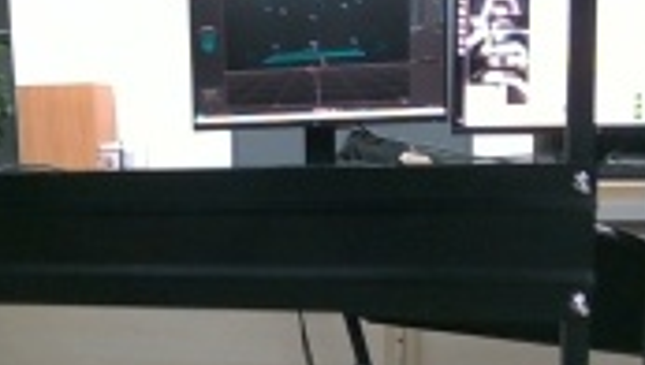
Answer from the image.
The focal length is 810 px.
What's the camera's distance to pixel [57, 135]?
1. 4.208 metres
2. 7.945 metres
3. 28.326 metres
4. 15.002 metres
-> 1
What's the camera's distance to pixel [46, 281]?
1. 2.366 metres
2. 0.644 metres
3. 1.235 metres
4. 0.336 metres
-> 4
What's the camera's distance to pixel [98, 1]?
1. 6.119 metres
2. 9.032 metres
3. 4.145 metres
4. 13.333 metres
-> 3
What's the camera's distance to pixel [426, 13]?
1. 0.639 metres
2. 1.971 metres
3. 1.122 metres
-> 2
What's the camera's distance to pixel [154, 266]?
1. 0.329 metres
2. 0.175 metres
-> 1
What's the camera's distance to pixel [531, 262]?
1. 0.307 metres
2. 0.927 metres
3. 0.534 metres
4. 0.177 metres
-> 1
